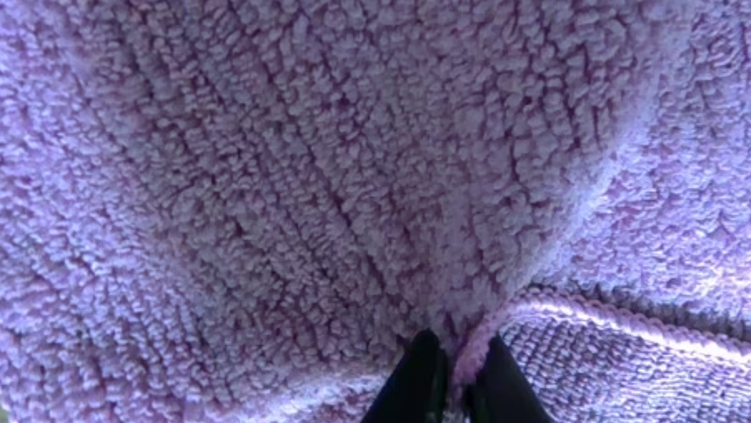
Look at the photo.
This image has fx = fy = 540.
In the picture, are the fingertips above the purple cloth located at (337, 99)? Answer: No.
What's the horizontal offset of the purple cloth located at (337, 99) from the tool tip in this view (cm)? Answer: Looks like 1.5 centimetres left.
